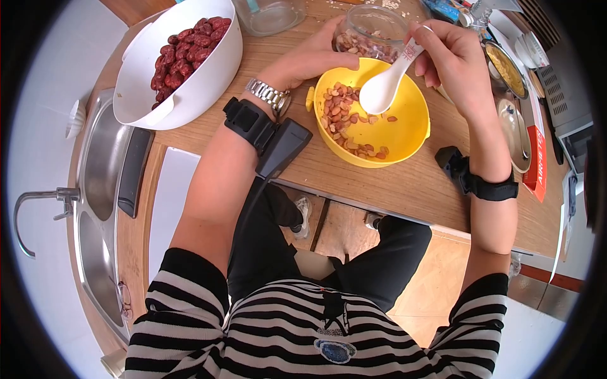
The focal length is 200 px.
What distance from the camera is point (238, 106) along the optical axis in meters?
0.184

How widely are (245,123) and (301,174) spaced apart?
0.090 meters

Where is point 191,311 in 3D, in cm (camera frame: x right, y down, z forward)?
(-9.5, 10.9, 12.0)

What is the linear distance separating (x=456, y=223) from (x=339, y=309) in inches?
8.07

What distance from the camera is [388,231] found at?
620mm

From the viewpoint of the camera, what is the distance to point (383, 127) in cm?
22.7

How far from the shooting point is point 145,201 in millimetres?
256

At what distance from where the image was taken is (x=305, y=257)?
1.744ft

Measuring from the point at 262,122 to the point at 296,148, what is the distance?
4.6 centimetres

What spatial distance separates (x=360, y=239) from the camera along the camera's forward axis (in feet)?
3.097

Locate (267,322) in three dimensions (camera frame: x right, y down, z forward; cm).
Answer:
(-3.8, 14.9, 16.8)

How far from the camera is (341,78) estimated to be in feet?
0.721

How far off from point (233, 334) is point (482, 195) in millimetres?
291

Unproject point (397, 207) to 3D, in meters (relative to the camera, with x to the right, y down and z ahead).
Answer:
(0.119, 0.030, 0.224)

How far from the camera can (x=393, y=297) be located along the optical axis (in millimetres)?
410

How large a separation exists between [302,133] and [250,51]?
0.195 m

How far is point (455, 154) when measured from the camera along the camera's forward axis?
176 mm

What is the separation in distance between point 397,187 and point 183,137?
0.317m
